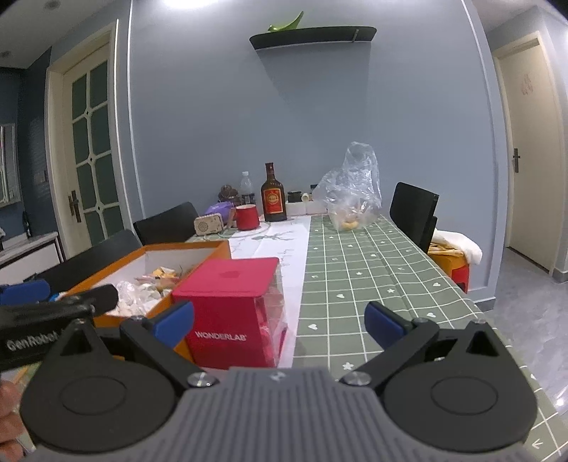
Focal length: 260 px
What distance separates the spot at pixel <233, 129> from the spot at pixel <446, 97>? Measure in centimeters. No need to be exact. 115 cm
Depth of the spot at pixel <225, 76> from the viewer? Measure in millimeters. 1141 mm
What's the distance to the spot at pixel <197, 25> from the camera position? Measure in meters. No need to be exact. 1.05 m
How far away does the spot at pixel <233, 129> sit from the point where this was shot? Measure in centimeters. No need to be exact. 122 cm
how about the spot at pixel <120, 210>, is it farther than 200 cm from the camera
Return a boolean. false
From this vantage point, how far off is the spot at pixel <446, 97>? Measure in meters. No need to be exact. 1.06 m
